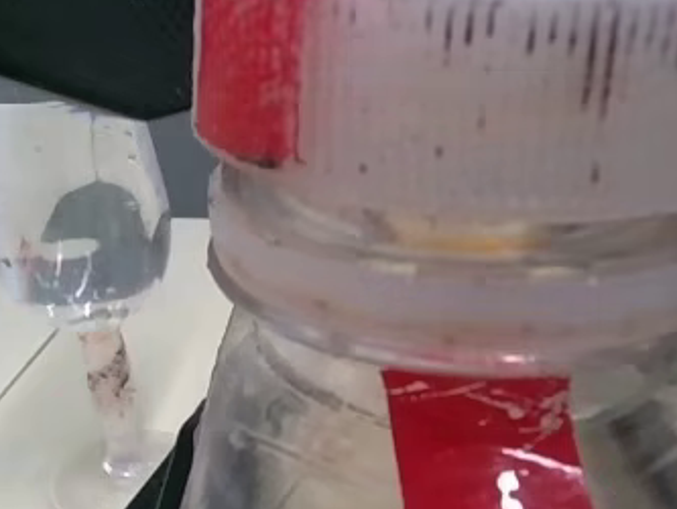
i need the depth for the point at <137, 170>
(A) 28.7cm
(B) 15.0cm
(A) 28.7cm

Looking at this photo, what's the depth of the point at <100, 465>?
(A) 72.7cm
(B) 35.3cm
(B) 35.3cm

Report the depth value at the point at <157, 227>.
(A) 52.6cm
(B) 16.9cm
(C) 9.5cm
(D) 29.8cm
(D) 29.8cm

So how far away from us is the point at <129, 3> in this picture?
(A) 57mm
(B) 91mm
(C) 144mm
(B) 91mm

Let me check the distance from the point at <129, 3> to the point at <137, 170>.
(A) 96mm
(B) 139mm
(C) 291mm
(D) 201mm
(D) 201mm

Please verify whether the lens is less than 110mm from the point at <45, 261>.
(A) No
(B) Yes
(A) No

